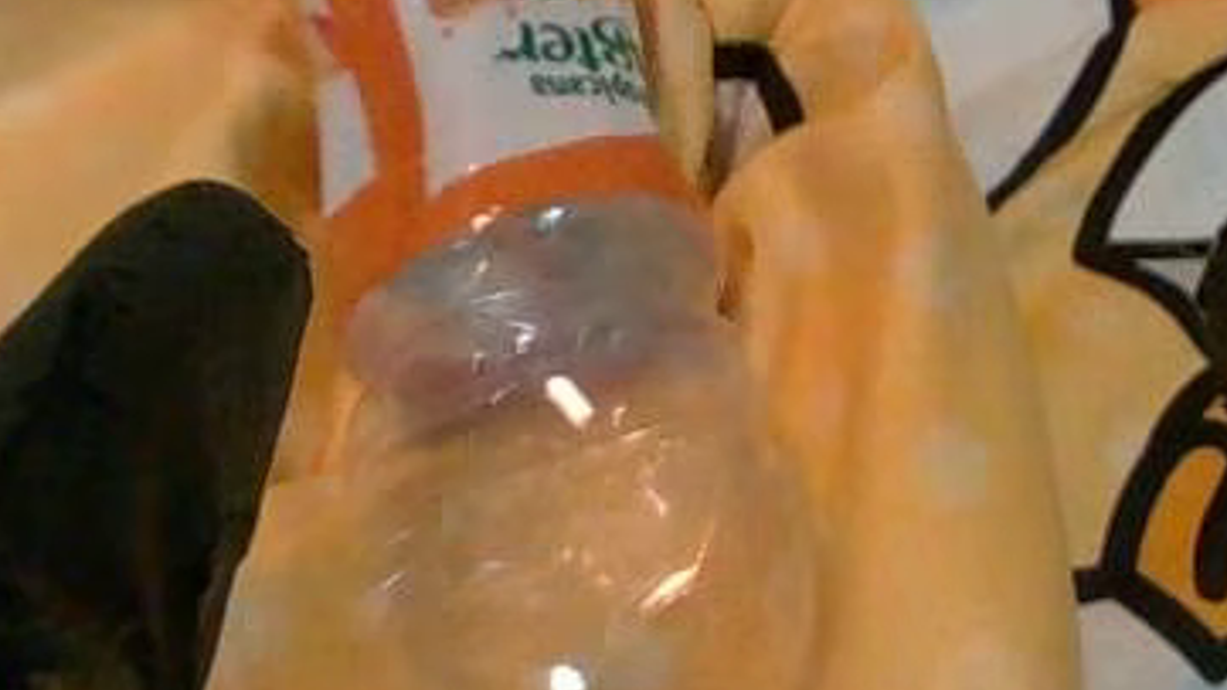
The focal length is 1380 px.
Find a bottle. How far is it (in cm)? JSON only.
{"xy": [579, 504], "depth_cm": 16.7}
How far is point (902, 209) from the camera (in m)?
0.20
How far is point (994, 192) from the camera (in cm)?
25.2
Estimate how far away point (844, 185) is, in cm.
20.3
